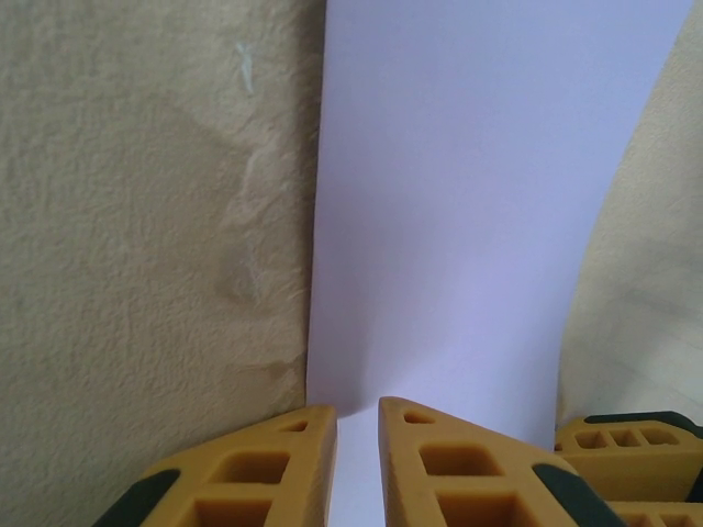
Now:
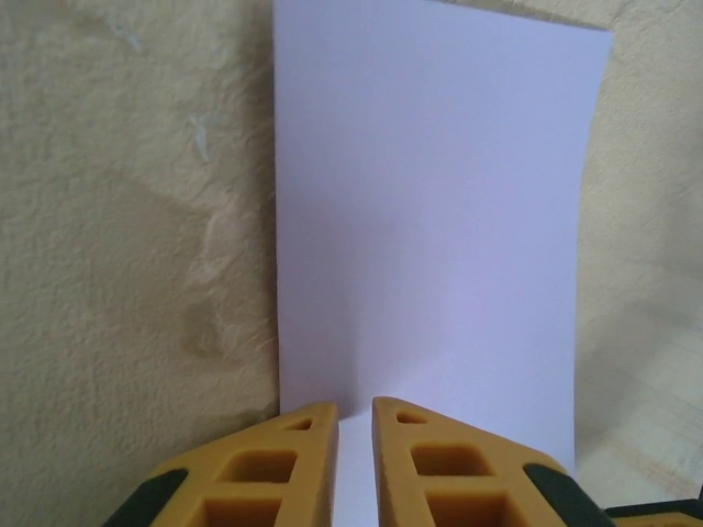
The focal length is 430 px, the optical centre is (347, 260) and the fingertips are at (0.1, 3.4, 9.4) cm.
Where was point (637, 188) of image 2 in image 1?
[667, 165]
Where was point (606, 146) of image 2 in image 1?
[641, 118]
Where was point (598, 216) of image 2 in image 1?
[625, 192]
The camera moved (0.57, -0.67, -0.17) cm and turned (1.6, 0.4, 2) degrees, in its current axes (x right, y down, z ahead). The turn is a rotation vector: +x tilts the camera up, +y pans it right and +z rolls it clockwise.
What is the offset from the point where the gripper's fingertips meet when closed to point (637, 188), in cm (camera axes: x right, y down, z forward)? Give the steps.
Same point in image 1: (667, 165)
Lens distortion: small
With the camera's turn undone = (667, 165) rotated by (-1.6, -0.4, -2) degrees = (657, 167)
Parallax in y = 167 - 188 = -21 px
Pixels from centre = 167 - 260 = -93 px
Depth = (focal length · move down - pixels from centre · move ahead) / parallax = (430 · (-0.67) - (-93) · (-0.17)) / (-21) = (-288.1 - 15.81) / (-21) = -303.91 / (-21) = 14.5 cm
Right of the camera = (x - centre x) · depth / focal length = (637 - 347) · 14.5 / 430 = 9.8 cm
Down from the camera = (y - centre y) · depth / focal length = (188 - 260) · 14.5 / 430 = -2.4 cm
Offset = (right, down, depth) - fingertips = (9.8, -2.4, 14.5) - (0.1, 3.4, 9.4) = (9.7, -5.8, 5.1) cm
Would the fingertips close on that exact spot? no
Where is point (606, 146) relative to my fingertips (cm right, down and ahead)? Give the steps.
Same point in image 1: (641, 118)
Lens distortion: small
With the camera's turn undone = (641, 118) rotated by (-1.6, -0.4, -2) degrees = (629, 122)
Parallax in y = 122 - 146 = -24 px
Pixels from centre = 122 - 260 = -138 px
Depth = (focal length · move down - pixels from centre · move ahead) / parallax = (430 · (-0.67) - (-138) · (-0.17)) / (-24) = (-288.1 - 23.46) / (-24) = -311.56 / (-24) = 13.0 cm
Right of the camera ≈ 8.0 cm
Down from the camera ≈ -3.5 cm
Offset = (right, down, depth) - fingertips = (8.0, -3.5, 13.0) - (0.1, 3.4, 9.4) = (7.9, -6.9, 3.6) cm
Would the fingertips close on that exact spot? no
